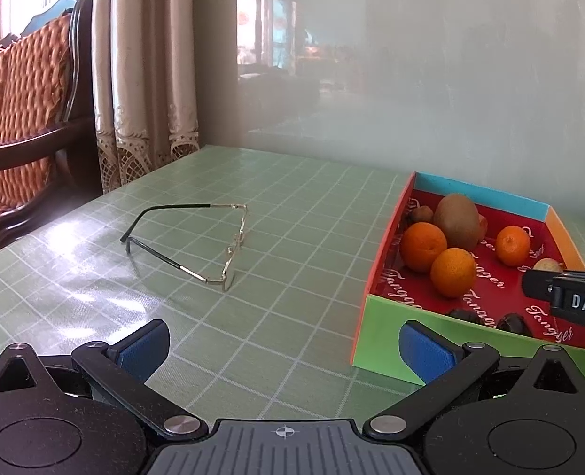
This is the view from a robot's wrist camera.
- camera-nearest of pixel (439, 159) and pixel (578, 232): Pixel (578, 232).
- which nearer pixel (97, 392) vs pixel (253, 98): Pixel (97, 392).
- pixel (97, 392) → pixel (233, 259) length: 232 mm.
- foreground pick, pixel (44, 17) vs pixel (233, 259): Pixel (233, 259).
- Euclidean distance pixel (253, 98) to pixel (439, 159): 352 mm.
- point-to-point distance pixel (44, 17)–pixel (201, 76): 606 mm.
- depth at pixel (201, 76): 645 mm.
